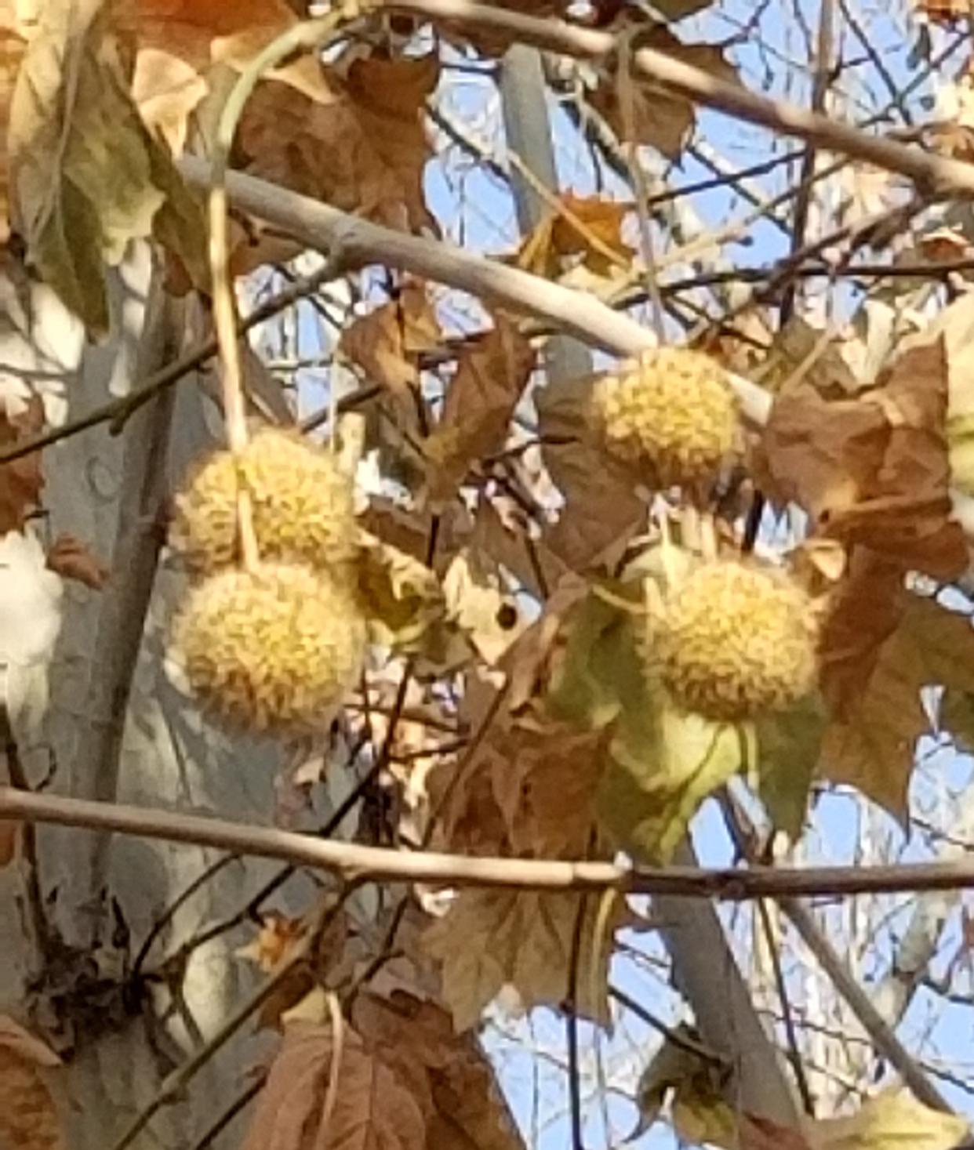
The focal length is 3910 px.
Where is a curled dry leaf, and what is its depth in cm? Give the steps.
Location: (349, 138)
Endpoints: (238, 133), (427, 143)
Size in pixels = sqrt((427 - 238)^2 + (143 - 133)^2) = 189 px
Actual size: about 4.1 cm
Distance = focal length * actual size / size in pixels = 3910 * 4.1 / 189 = 84.8 cm
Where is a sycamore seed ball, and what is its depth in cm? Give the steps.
Location: (269, 647)
Endpoints: (172, 644), (364, 649)
Size in pixels = sqrt((364 - 172)^2 + (649 - 644)^2) = 192 px
Actual size: about 2.9 cm
Distance = focal length * actual size / size in pixels = 3910 * 2.9 / 192 = 59.1 cm
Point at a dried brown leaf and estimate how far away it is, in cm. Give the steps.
Location: (874, 463)
Endpoints: (810, 386), (948, 576)
Size in pixels = sqrt((948 - 810)^2 + (576 - 386)^2) = 235 px
Actual size: about 3.9 cm
Distance = focal length * actual size / size in pixels = 3910 * 3.9 / 235 = 64.9 cm
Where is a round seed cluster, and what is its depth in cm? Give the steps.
Location: (275, 604)
Endpoints: (268, 730), (270, 429)
Size in pixels = sqrt((270 - 268)^2 + (730 - 429)^2) = 301 px
Actual size: about 4.6 cm
Distance = focal length * actual size / size in pixels = 3910 * 4.6 / 301 = 59.8 cm
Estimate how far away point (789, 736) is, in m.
0.631
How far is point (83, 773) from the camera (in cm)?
92.7
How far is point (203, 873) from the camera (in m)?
0.959
